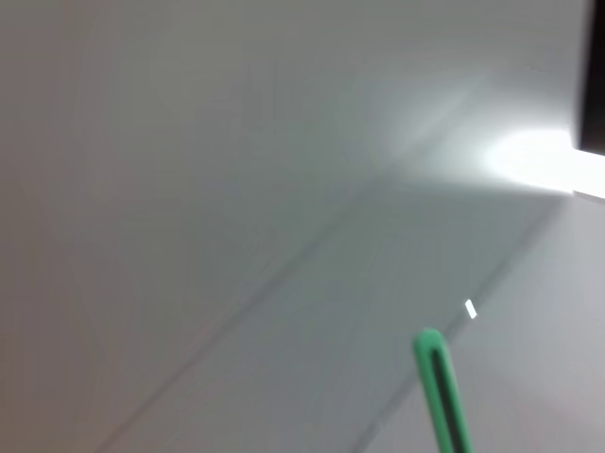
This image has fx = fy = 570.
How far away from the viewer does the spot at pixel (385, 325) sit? 806 mm.
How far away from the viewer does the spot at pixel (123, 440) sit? 514 mm.
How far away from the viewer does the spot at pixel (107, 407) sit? 487 mm.
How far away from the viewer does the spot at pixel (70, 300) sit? 427 mm.
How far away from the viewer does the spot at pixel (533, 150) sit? 976 mm.
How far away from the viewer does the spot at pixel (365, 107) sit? 602 mm.
